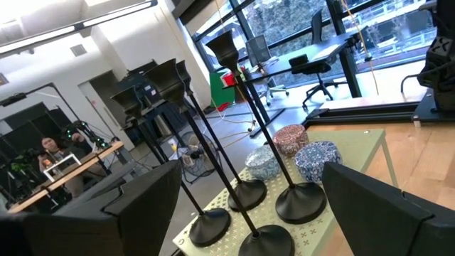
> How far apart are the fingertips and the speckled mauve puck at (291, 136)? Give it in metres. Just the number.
0.320
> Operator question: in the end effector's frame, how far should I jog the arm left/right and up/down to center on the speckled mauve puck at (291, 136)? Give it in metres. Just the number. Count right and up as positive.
(0.100, -0.096)
